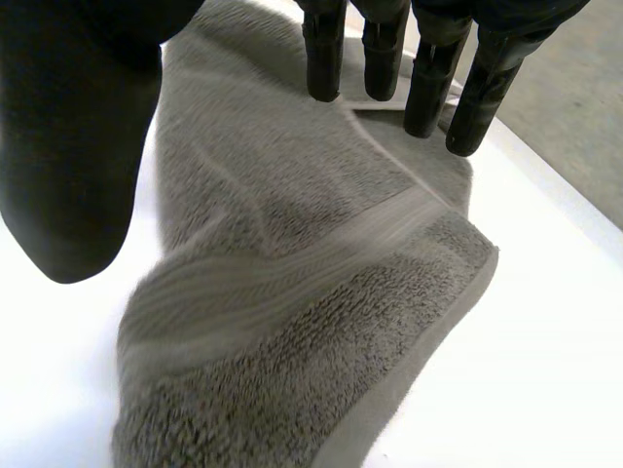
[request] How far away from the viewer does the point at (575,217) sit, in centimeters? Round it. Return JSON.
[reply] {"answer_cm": 55}
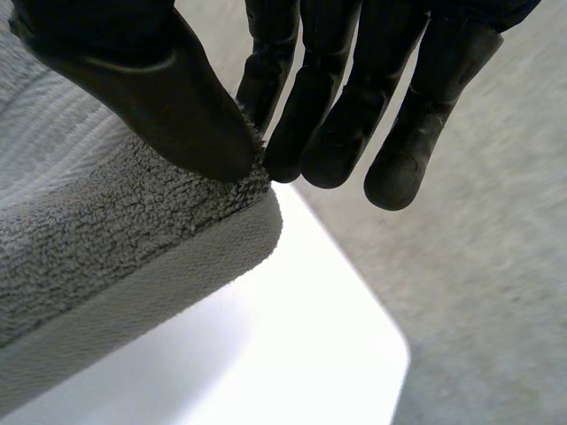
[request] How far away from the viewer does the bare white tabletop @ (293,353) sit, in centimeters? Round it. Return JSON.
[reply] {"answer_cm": 46}
